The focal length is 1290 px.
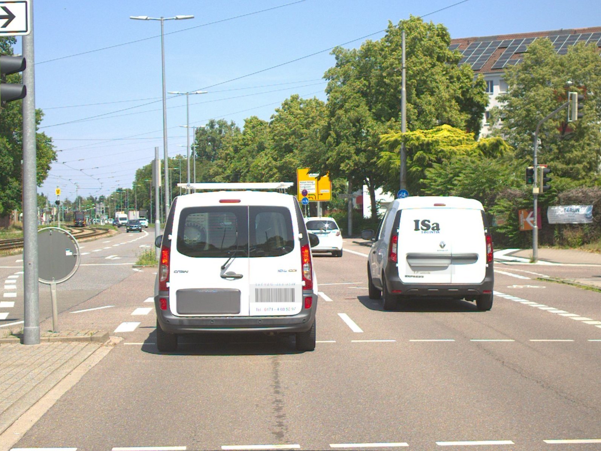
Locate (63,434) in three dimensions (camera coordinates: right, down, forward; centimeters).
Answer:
(-166, 146, 899)

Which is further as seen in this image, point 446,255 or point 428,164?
point 428,164

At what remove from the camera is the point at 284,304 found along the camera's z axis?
13219mm

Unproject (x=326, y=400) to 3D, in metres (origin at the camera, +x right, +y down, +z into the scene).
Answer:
(0.21, 1.41, 10.44)

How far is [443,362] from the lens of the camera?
13077 millimetres

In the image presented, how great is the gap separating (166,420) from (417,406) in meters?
2.00

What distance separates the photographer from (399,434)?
8.88 meters

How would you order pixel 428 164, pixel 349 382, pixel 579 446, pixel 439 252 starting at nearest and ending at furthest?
pixel 579 446
pixel 349 382
pixel 439 252
pixel 428 164

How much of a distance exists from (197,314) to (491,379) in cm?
320

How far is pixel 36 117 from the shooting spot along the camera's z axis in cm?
1474

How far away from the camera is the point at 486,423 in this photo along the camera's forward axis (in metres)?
9.27

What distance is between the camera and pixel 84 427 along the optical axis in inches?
362

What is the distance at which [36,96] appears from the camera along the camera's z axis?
48.2 ft

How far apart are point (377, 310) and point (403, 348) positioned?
5416mm

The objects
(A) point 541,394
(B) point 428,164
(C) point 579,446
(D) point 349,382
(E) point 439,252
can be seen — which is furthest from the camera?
(B) point 428,164

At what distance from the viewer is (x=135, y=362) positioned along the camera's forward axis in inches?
513

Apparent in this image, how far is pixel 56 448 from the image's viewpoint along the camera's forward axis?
8.47 metres

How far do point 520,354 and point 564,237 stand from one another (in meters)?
38.0

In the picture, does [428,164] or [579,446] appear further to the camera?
[428,164]

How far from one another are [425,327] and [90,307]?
20.9 feet

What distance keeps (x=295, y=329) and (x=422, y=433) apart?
4374 millimetres

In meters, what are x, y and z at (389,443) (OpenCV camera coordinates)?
(0.59, 1.43, 8.55)

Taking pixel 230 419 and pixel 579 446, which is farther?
pixel 230 419
